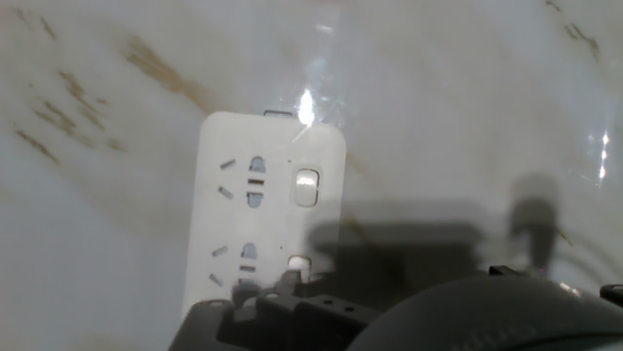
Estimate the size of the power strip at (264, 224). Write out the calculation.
Real size ≈ 8.5 cm
Edges: (258, 289), (275, 117)
Size in pixels = √((275 - 258)² + (289 - 117)²) = 173 px
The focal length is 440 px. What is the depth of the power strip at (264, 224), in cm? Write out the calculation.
Depth = focal length × real size / size in pixels = 440 × 8.5 / 173 = 21.6 cm
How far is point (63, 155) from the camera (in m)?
0.24
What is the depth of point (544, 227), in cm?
24.8
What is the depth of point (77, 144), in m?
0.24
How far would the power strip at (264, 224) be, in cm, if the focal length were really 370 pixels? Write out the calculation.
Depth = focal length × real size / size in pixels = 370 × 8.5 / 173 = 18.2 cm
